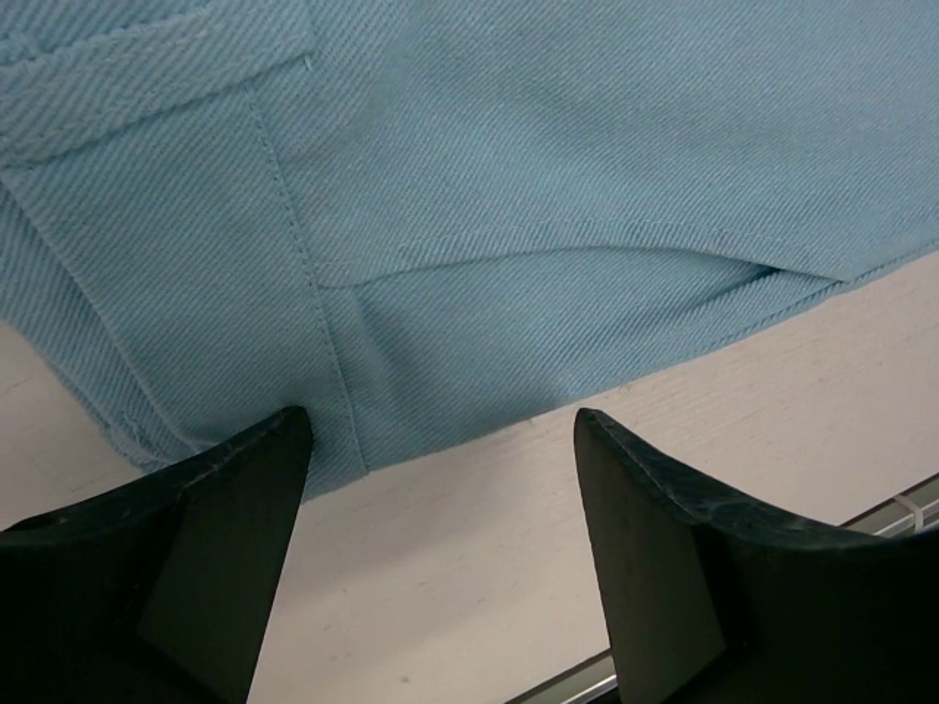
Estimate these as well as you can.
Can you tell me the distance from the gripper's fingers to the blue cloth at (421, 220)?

5.1 cm.

